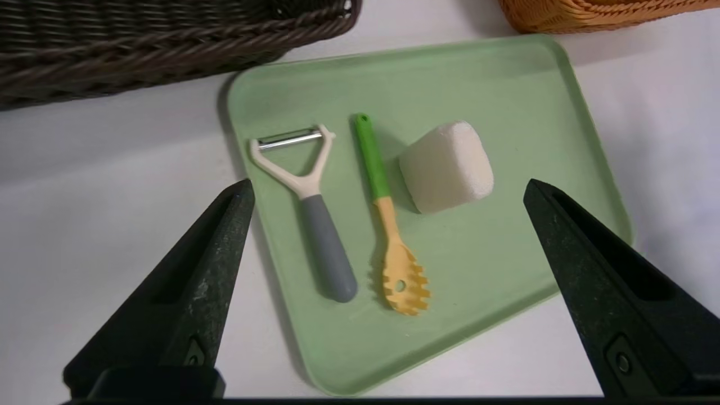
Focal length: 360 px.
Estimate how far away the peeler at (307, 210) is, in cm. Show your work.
True size: about 12.2 cm
Opposite edges: (290, 132), (322, 279)
Size in the image = sqrt((322 - 290)^2 + (279 - 132)^2) = 150 px
Depth = focal length * true size / size in the image = 360 * 12.2 / 150 = 29.3 cm
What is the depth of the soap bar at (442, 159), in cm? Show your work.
True size: about 5.8 cm
Opposite edges: (432, 130), (459, 204)
Size in the image = sqrt((459 - 432)^2 + (204 - 130)^2) = 79 px
Depth = focal length * true size / size in the image = 360 * 5.8 / 79 = 26.4 cm
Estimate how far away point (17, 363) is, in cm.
22.1
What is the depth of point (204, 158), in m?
0.277
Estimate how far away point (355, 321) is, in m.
0.292
